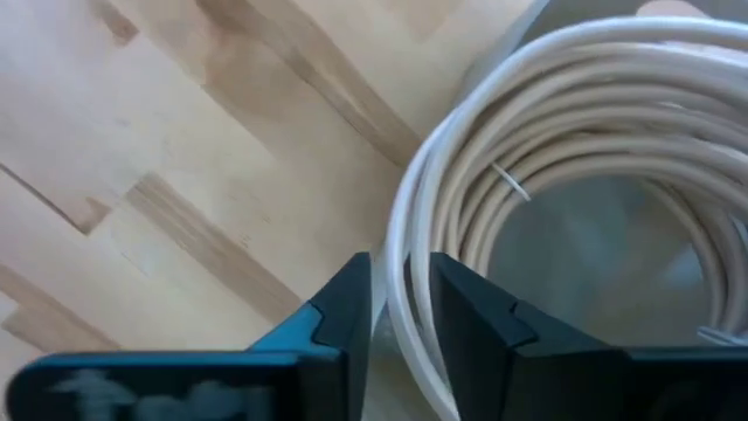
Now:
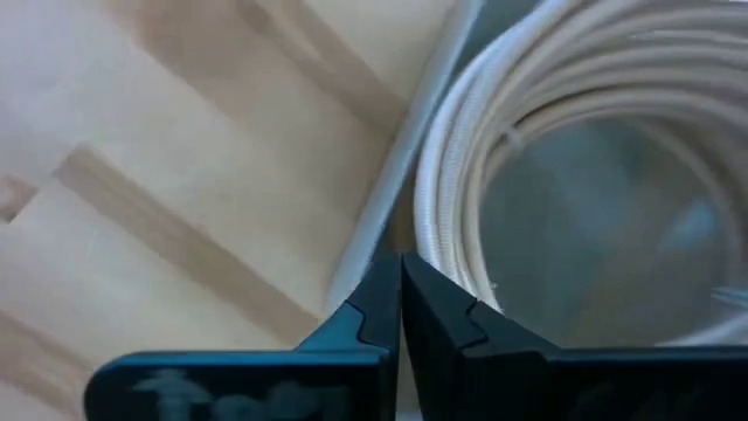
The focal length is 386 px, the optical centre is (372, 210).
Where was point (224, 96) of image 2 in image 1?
[272, 135]
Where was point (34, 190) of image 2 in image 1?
[108, 209]
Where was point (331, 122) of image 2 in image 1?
[361, 160]
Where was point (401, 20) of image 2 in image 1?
[427, 75]
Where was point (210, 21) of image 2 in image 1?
[264, 72]
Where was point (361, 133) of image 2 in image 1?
[387, 171]
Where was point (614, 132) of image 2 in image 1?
[614, 180]
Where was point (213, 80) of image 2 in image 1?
[263, 121]
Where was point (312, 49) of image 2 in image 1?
[349, 98]
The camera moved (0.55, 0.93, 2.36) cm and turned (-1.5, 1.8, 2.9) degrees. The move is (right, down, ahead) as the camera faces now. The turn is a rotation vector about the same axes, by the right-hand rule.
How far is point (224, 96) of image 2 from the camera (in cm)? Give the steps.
Match in image 1: (272, 135)
Lens distortion: small
Without the rotation = (272, 135) rotated by (1.5, -1.8, -2.9) degrees = (254, 129)
Shift in y = 129 − 96 = 33 px
Pixels from centre = 129 − 210 = -81 px
Depth = (focal length × move down − pixels from centre × move ahead) ÷ shift = (386 × 0.93 − (-81) × 2.36) ÷ 33 = (358.98 − (-191.16)) ÷ 33 = 550.14 ÷ 33 = 16.7 cm
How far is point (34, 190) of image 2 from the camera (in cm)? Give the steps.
Match in image 1: (108, 209)
Lens distortion: small
Without the rotation = (108, 209) rotated by (1.5, -1.8, -2.9) degrees = (90, 213)
Shift in x = 90 − 34 = 56 px
Pixels from centre = 90 − 372 = -282 px
Depth = (focal length × move right − pixels from centre × move ahead) ÷ shift = (386 × 0.55 − (-282) × 2.36) ÷ 56 = (212.3 − (-665.52)) ÷ 56 = 877.82 ÷ 56 = 15.7 cm
